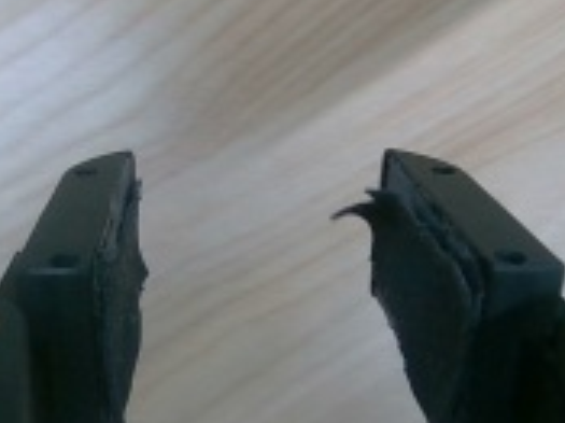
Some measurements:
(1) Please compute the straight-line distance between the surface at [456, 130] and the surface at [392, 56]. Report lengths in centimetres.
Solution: 2.4 centimetres.
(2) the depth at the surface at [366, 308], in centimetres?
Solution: 16.7 centimetres.
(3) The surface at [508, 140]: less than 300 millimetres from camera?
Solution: Yes.
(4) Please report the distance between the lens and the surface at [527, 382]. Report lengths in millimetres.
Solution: 85 millimetres.
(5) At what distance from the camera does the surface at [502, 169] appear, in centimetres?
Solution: 17.7 centimetres.
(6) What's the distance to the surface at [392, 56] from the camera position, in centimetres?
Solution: 17.8 centimetres.
